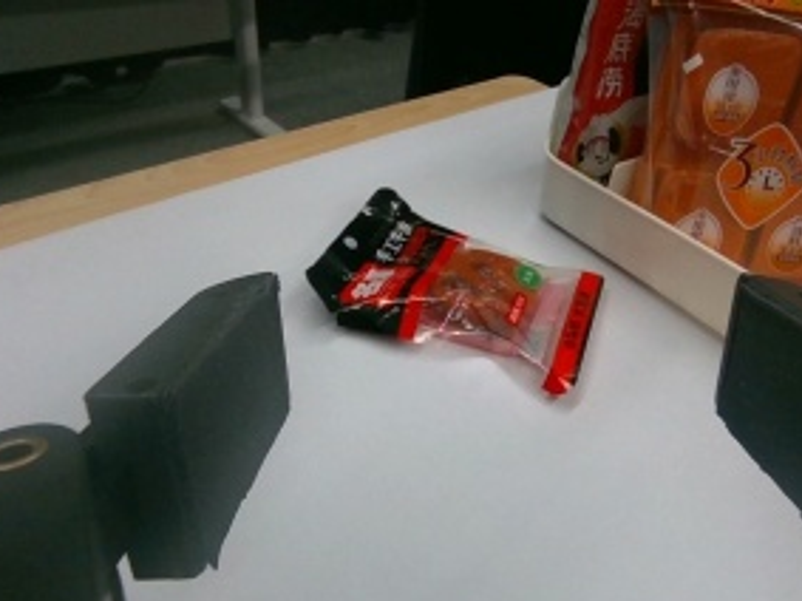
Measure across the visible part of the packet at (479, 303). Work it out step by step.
True size ≈ 15.2 cm
Endpoints: (333, 244), (585, 347)
Size in pixels = sqrt((585 - 333)^2 + (347 - 244)^2) = 272 px
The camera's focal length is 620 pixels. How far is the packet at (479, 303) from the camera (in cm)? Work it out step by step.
Depth = focal length * true size / size in pixels = 620 * 15.2 / 272 = 34.6 cm
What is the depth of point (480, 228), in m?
0.417
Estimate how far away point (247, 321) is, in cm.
9.1
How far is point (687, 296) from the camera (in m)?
0.365
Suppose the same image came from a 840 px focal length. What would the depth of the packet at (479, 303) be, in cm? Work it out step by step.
Depth = focal length * true size / size in pixels = 840 * 15.2 / 272 = 46.9 cm
